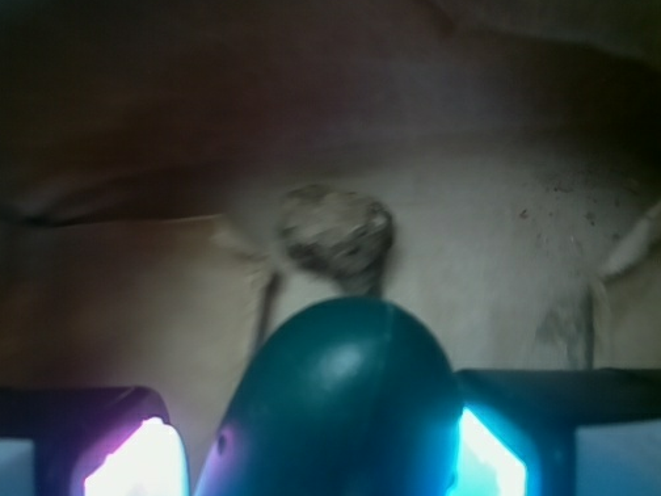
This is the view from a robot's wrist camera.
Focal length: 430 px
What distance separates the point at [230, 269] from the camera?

Maybe 14 centimetres.

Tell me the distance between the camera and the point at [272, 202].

Looks like 16 centimetres.

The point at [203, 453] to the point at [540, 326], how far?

About 11 centimetres apart.

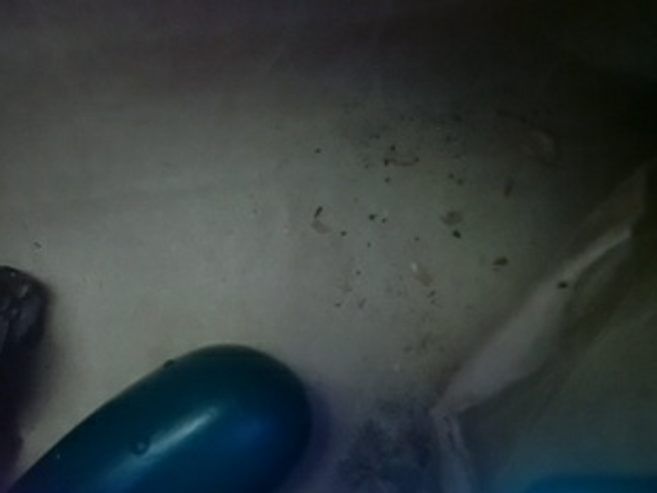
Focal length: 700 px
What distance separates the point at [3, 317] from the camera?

Maybe 9 centimetres.

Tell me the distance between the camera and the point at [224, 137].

Looks like 10 centimetres.

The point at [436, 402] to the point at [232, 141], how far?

About 5 centimetres apart.

